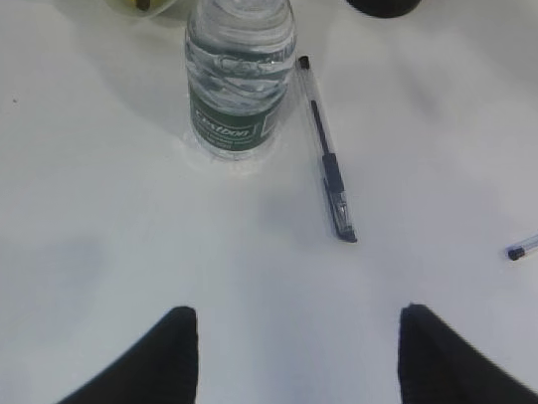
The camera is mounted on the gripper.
| wrist image vertical delta from the gripper axis to the bottle at (241, 41) | up 65 millimeters |
| the pen at (333, 182) fingertip range | 243 millimeters |
| the bottle at (241, 41) depth estimate | 235 millimeters |
| the bottle at (241, 41) lateral side vs the fingertips | left |
